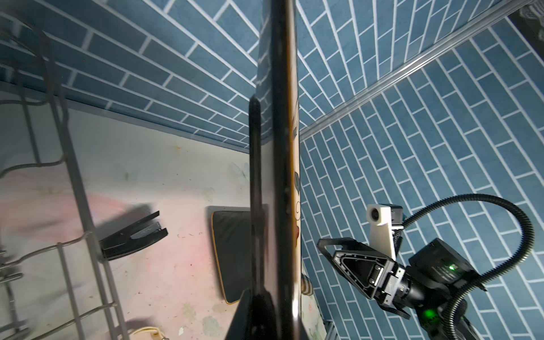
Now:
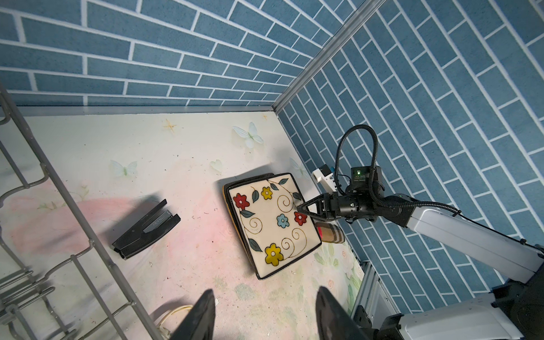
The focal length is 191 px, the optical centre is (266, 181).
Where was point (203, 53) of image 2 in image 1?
[224, 98]
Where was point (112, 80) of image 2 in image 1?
[141, 96]
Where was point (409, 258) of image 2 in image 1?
[369, 323]
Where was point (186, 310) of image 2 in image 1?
[149, 333]
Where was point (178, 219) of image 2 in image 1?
[165, 234]
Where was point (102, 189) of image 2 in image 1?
[101, 187]
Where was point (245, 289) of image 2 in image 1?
[212, 324]
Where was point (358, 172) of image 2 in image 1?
moved
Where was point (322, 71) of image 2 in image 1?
[312, 136]
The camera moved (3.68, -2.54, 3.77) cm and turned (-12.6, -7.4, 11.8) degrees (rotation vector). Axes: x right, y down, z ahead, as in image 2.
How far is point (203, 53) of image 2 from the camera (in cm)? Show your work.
Match in image 1: (224, 98)
Lens distortion: small, but non-square pixels can throw off triangulation
Depth by eye ≈ 41.6 cm
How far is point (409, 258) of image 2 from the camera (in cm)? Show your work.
Match in image 1: (369, 323)
Lens distortion: small, but non-square pixels can throw off triangulation
Depth by eye ≈ 68.7 cm
